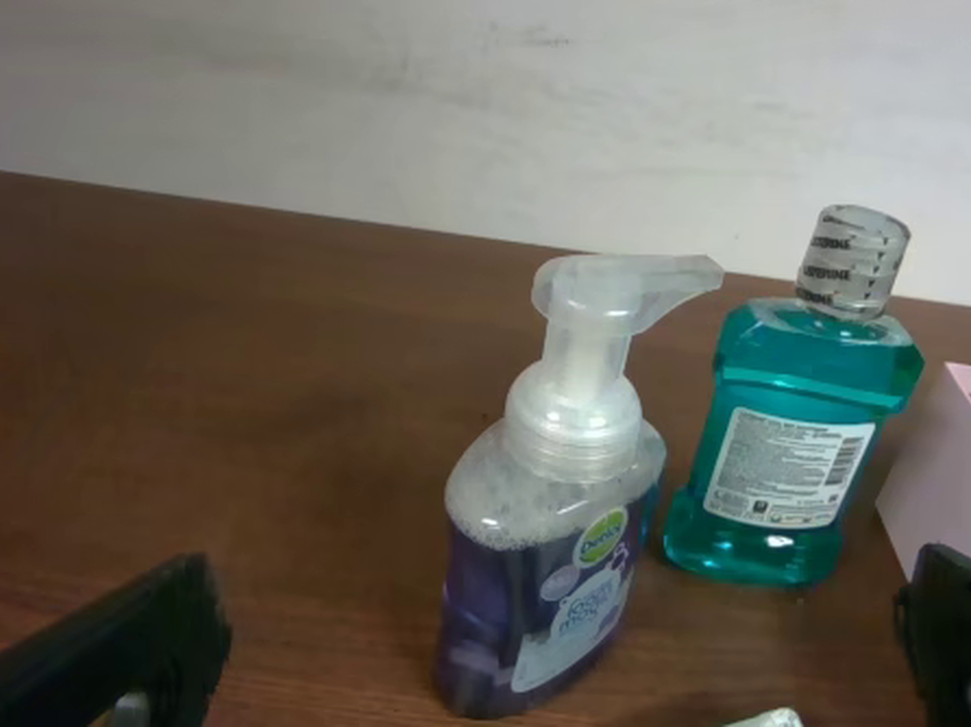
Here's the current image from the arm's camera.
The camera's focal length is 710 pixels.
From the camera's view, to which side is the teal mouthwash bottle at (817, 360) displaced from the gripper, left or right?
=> Right.
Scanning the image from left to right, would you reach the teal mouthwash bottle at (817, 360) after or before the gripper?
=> After.
